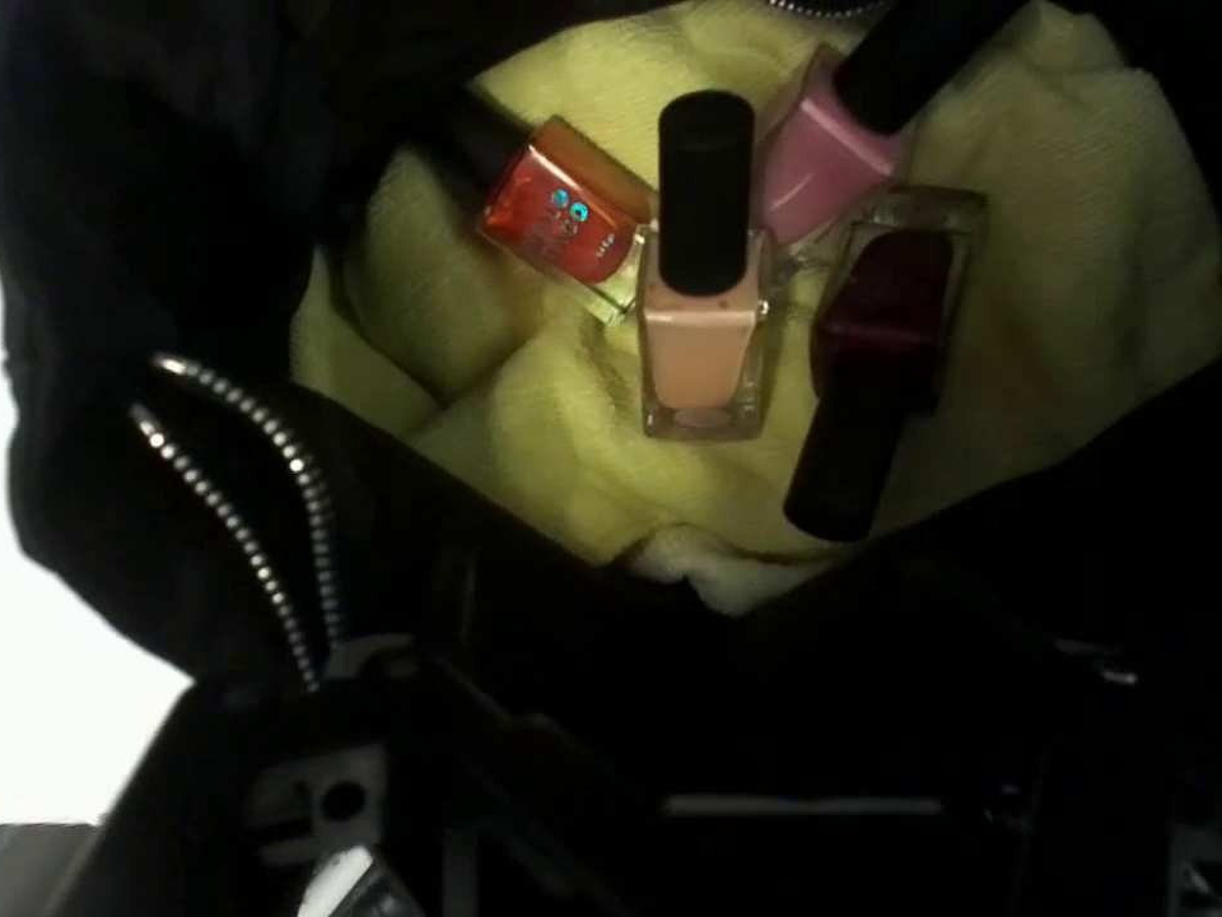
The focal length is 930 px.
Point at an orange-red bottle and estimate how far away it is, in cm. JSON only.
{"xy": [567, 214], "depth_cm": 21.6}
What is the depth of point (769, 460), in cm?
22.7
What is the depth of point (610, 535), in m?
0.240
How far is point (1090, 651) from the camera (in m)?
0.126
